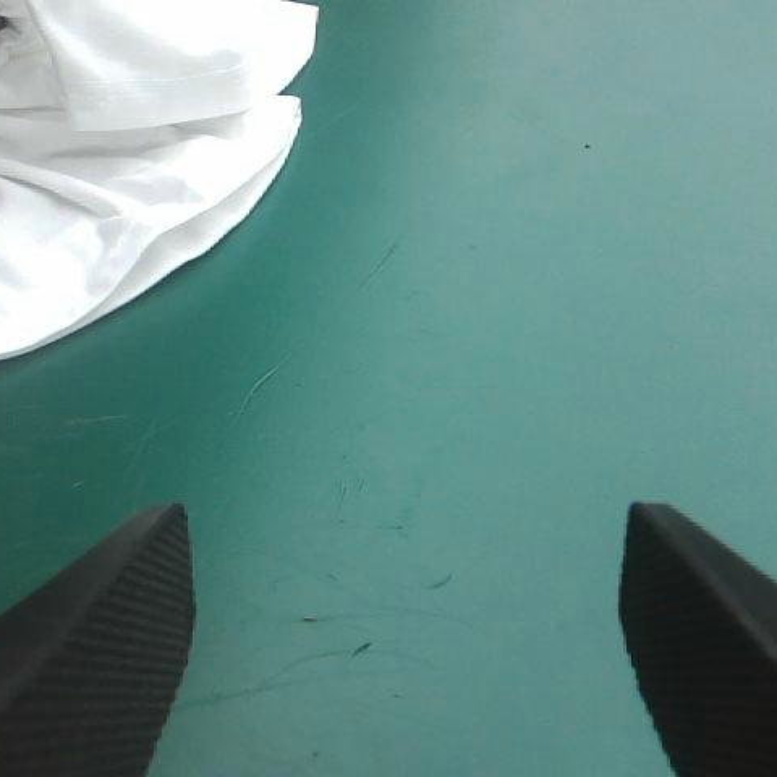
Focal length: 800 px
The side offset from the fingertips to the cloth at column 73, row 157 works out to 0.142 metres left.
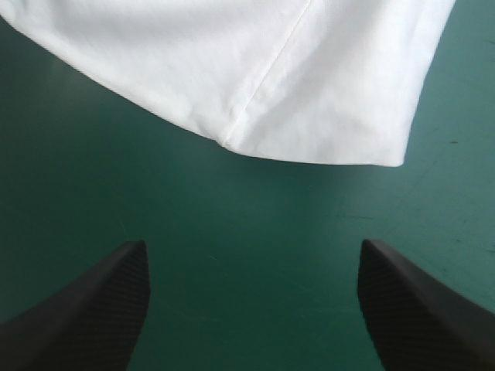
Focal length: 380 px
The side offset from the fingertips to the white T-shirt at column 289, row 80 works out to 0.022 metres right.
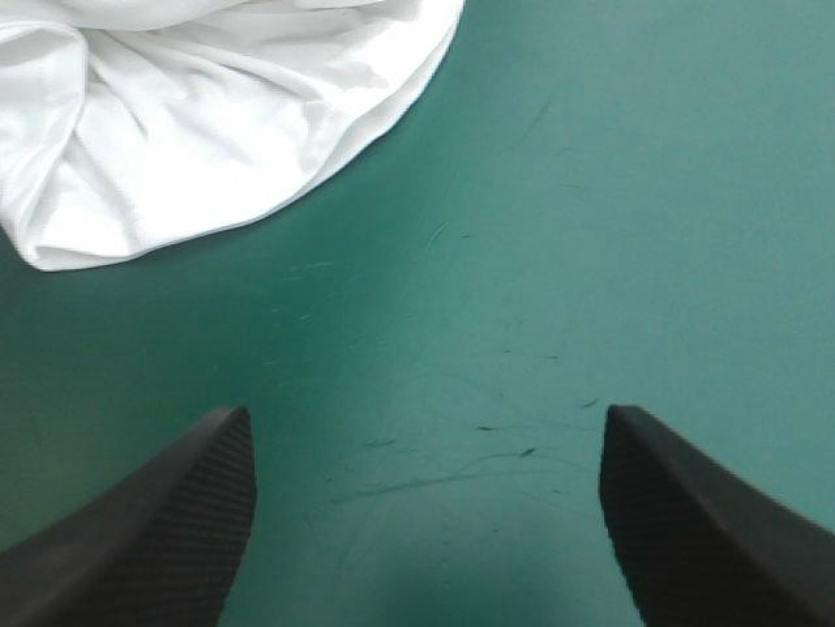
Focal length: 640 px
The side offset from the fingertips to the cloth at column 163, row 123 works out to 0.131 metres left.
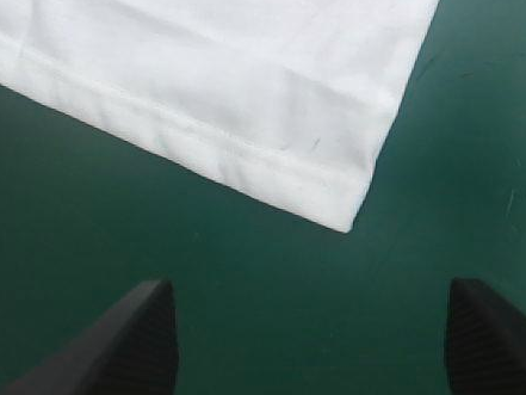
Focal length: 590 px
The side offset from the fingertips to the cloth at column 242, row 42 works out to 0.025 metres left.
